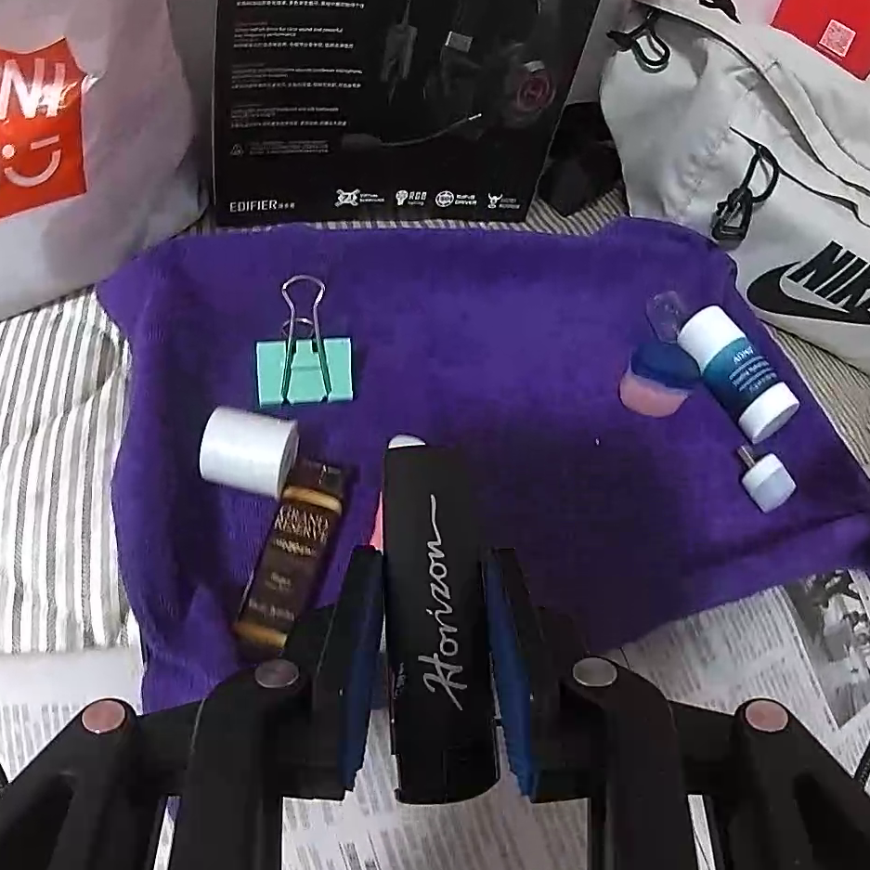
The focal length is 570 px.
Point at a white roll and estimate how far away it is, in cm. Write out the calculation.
Location: (247, 450)
Opposite edges: (239, 489), (256, 414)
Apparent size = √((256 - 239)² + (489 - 414)²) = 77 px
True size ≈ 2.8 cm
Depth = focal length · true size / apparent size = 570 · 2.8 / 77 = 20.7 cm
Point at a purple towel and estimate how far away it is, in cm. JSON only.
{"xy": [489, 342], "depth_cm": 28.8}
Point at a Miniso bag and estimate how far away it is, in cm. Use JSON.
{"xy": [0, 111], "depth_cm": 14.8}
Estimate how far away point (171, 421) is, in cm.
20.0
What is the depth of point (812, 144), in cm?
28.4
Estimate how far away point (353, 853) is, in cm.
14.3
